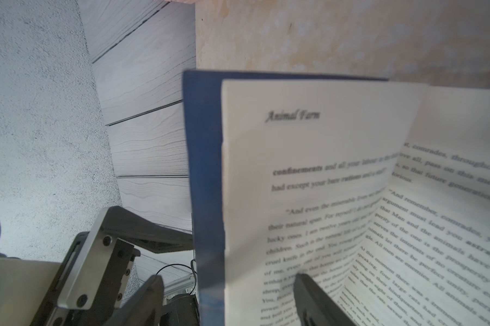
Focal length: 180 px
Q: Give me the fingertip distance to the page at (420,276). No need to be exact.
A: Roughly 12 cm.
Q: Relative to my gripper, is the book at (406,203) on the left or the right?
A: For the book at (406,203), it's right.
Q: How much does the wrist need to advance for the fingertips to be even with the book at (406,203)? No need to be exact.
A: 4 cm more.
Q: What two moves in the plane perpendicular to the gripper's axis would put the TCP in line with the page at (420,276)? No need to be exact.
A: It's 12 cm right and 2 cm down.
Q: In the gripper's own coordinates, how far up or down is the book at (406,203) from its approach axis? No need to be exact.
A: Moving 2 cm up aligns it.
